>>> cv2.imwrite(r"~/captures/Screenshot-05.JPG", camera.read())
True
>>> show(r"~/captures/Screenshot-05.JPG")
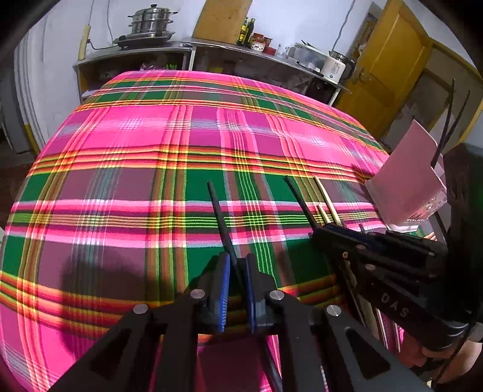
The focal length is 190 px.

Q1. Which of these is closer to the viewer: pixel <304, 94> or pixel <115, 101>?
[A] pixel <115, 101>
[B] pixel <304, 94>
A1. [A]

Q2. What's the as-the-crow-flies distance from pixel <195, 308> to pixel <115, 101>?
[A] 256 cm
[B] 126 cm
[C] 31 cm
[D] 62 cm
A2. [C]

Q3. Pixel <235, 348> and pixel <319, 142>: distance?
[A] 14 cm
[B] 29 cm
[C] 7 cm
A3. [B]

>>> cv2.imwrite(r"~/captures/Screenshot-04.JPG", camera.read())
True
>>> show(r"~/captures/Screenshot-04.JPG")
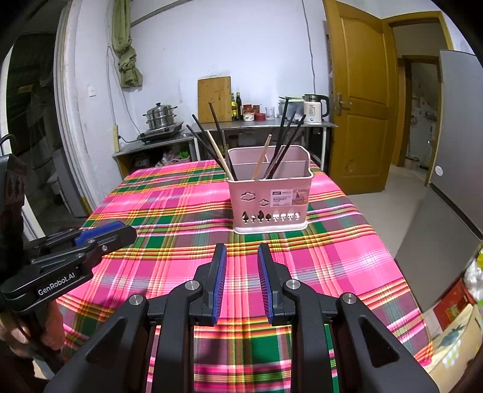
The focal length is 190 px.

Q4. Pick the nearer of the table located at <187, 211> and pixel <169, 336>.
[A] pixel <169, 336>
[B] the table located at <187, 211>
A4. [A]

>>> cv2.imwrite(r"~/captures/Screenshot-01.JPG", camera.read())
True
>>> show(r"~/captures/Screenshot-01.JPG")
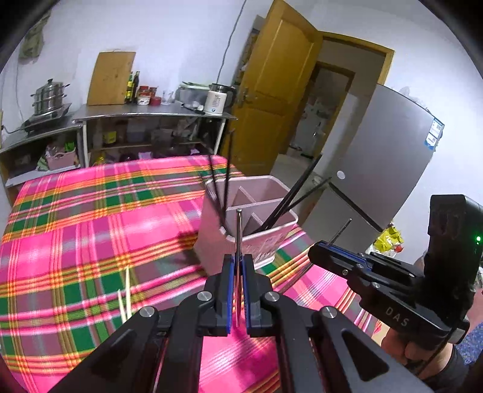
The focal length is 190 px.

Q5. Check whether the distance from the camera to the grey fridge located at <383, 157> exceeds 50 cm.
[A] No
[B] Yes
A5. [B]

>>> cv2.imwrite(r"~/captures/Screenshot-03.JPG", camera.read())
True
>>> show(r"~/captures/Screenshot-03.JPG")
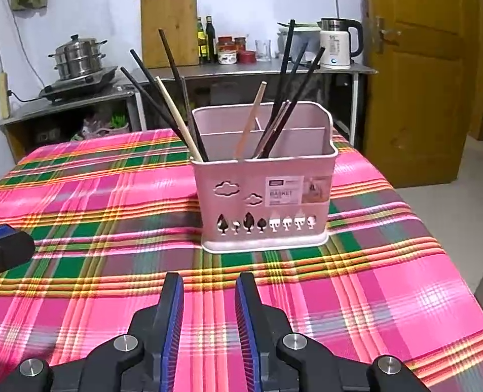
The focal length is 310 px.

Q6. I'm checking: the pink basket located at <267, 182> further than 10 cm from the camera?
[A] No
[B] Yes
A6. [B]

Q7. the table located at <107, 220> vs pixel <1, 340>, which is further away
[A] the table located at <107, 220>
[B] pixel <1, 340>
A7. [A]

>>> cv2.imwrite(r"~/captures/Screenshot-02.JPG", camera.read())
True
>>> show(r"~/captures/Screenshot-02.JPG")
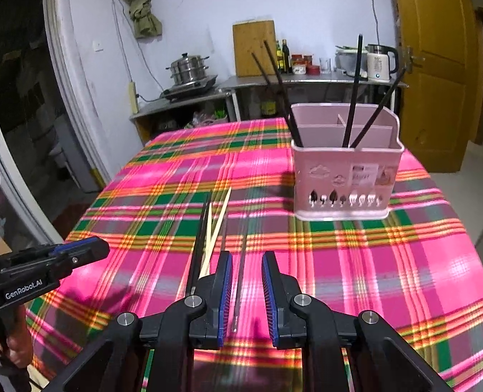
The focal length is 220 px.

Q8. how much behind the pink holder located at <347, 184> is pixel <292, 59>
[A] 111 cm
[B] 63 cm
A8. [A]

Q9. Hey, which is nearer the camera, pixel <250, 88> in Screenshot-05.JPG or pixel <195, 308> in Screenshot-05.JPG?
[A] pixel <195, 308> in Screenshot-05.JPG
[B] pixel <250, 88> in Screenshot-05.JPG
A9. [A]

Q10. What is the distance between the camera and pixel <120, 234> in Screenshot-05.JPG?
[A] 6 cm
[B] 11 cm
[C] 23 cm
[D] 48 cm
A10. [B]

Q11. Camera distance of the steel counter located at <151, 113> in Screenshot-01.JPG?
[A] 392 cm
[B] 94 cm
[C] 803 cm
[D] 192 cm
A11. [B]

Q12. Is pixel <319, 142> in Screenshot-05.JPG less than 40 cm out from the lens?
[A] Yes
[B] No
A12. [A]

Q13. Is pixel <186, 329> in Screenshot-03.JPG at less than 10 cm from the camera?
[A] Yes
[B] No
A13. [B]

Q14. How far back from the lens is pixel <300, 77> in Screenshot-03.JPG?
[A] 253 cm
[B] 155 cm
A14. [B]

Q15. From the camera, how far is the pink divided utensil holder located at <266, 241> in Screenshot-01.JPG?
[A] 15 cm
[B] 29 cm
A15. [B]

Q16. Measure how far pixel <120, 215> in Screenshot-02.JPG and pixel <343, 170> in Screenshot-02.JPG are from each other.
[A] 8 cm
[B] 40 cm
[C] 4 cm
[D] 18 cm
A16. [B]

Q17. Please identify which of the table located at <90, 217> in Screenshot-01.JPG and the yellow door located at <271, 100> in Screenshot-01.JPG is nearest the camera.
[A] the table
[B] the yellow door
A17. [A]

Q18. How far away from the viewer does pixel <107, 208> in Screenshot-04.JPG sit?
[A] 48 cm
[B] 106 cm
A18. [A]

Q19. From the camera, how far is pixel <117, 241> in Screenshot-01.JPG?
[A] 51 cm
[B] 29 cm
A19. [B]

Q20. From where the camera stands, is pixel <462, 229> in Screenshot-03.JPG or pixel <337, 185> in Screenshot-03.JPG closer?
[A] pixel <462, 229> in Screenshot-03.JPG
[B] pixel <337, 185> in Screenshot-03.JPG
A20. [B]

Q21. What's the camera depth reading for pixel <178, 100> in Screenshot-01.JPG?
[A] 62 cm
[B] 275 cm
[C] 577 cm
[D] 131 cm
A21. [D]

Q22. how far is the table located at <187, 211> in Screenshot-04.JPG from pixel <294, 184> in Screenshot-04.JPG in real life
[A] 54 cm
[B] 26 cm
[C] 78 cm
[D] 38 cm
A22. [B]

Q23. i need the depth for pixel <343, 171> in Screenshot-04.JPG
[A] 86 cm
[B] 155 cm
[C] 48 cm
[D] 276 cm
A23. [B]

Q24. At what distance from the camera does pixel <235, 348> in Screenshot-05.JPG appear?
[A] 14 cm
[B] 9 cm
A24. [B]

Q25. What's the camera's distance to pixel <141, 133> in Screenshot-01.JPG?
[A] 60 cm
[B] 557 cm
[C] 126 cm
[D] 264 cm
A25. [C]

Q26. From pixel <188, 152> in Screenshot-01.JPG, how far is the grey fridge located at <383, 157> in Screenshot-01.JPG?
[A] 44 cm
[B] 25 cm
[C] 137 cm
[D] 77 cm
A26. [C]

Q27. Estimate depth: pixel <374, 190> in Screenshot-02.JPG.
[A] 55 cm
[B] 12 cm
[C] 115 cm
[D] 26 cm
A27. [D]

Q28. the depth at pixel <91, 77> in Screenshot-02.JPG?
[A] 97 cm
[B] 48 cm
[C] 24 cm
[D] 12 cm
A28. [A]

